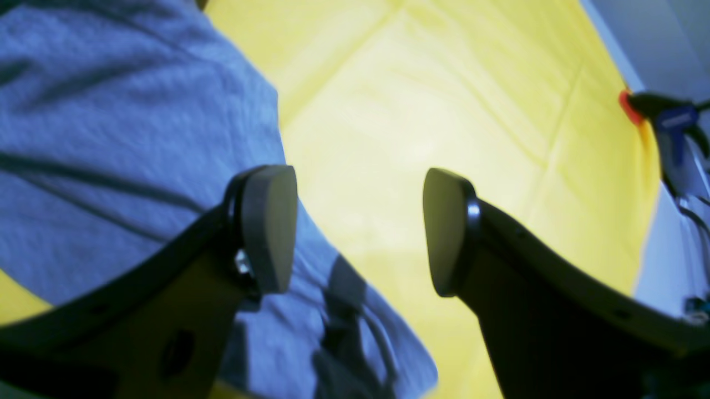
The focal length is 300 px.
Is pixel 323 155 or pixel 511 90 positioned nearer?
pixel 323 155

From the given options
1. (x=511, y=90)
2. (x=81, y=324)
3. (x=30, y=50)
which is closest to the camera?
(x=81, y=324)

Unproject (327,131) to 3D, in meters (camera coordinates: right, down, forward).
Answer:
(-0.022, -0.052, 0.232)

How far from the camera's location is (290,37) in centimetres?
23.1

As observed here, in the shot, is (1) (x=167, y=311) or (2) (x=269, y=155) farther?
(2) (x=269, y=155)

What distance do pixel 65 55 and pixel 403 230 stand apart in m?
0.233

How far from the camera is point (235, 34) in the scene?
8.24 inches

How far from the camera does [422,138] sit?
27.8cm

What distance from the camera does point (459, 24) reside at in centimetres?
32.9

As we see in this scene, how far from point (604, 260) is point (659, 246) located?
0.652 feet

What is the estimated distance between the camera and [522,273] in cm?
6.7

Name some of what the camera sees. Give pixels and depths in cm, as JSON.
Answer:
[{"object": "shirt", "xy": [110, 127], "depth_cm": 15.8}]

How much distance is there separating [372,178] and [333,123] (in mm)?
53

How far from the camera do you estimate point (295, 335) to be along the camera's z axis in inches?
7.31

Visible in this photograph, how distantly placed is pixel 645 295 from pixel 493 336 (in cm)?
54.3

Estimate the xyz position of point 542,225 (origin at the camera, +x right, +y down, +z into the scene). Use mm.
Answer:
(209, 29, 342)

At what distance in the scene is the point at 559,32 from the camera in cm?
44.5

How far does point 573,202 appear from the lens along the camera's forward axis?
382 mm
